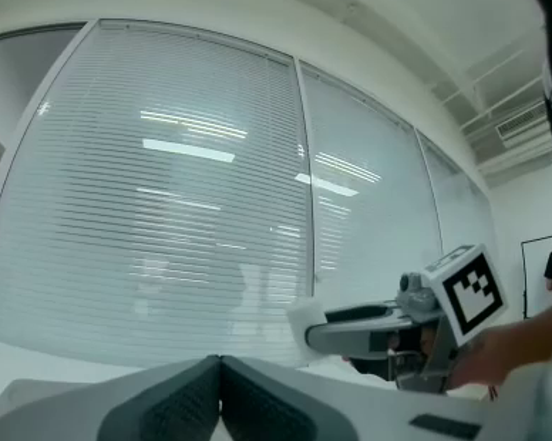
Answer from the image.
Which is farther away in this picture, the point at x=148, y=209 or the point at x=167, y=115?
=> The point at x=167, y=115.
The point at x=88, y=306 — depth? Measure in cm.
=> About 39.6cm.
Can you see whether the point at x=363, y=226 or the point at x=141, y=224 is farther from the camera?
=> The point at x=363, y=226.
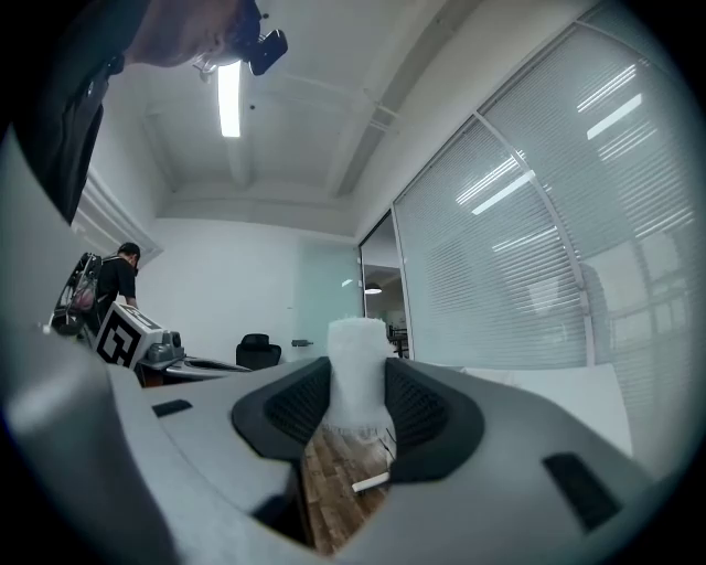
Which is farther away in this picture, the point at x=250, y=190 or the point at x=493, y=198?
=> The point at x=250, y=190.
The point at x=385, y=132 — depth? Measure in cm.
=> About 170.4cm.
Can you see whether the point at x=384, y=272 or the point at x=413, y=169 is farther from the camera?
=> The point at x=384, y=272.
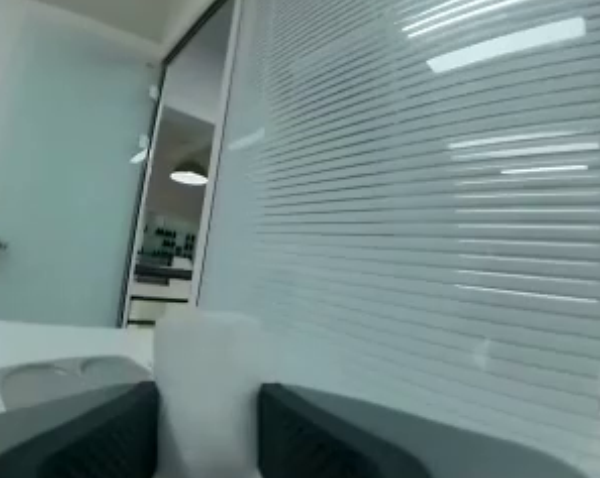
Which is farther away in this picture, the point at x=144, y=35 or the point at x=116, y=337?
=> The point at x=144, y=35.
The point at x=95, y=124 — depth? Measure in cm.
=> About 137.1cm.
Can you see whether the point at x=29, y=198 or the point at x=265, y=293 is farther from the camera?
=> The point at x=29, y=198.
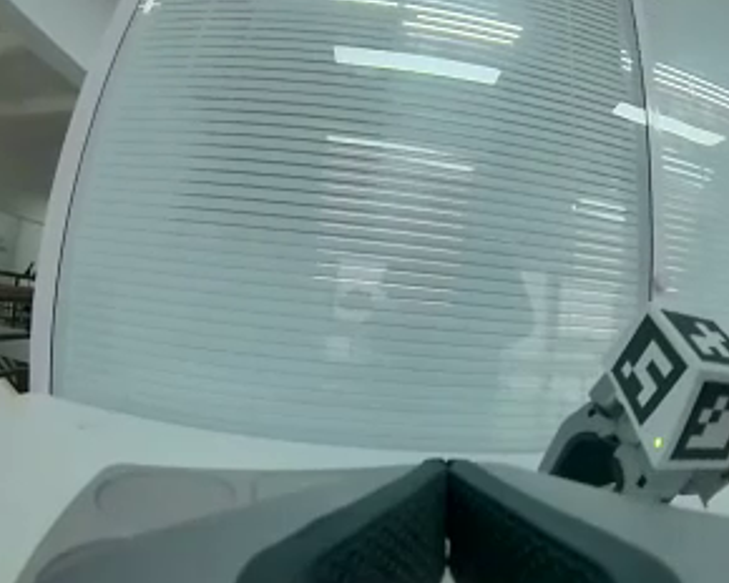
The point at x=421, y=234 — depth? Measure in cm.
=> About 59.9cm.
